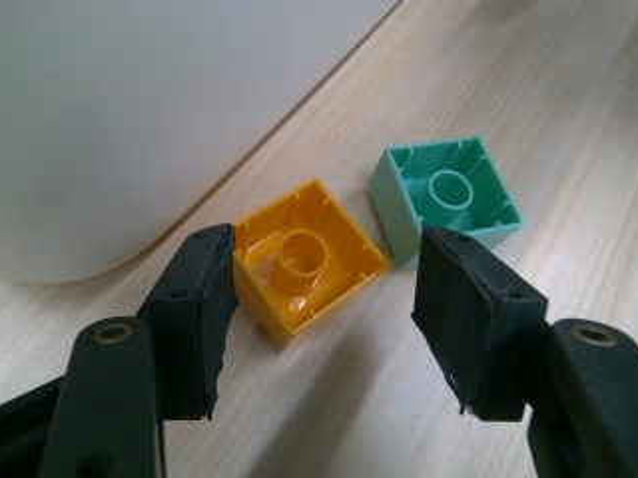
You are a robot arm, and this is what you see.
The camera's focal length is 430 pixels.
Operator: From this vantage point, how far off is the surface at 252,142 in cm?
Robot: around 13.1 cm
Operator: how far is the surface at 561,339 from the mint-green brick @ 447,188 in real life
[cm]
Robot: around 7.2 cm
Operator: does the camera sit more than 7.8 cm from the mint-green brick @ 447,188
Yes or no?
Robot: yes
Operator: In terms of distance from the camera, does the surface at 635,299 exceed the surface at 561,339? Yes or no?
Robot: yes
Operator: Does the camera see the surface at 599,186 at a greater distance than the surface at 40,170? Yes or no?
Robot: yes
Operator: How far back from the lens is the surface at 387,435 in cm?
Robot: around 11.5 cm
